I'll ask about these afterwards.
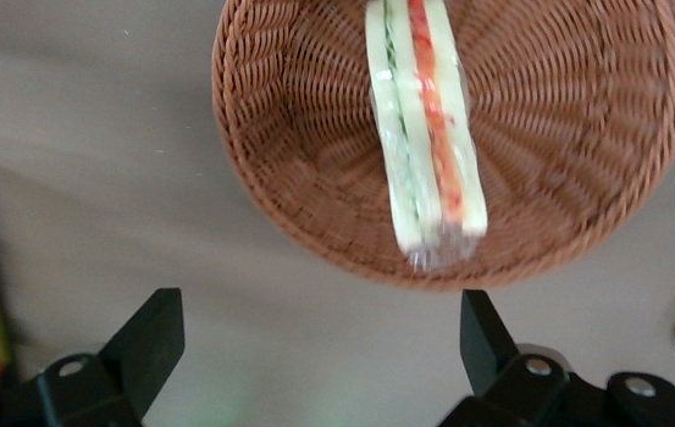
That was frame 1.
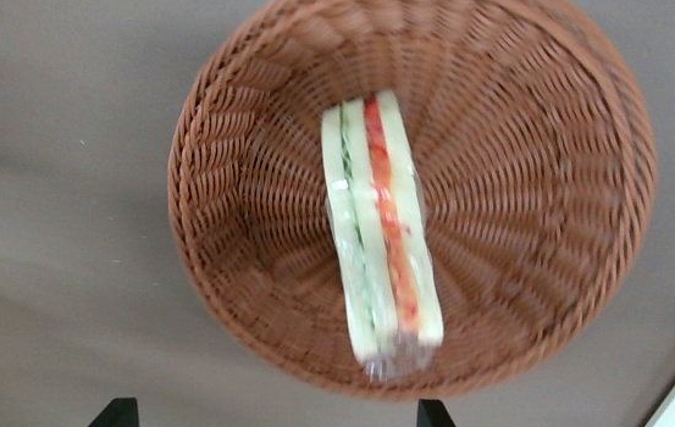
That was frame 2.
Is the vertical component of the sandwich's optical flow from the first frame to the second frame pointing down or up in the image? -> down
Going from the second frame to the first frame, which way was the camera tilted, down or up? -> down
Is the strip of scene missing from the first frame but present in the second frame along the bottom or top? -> top
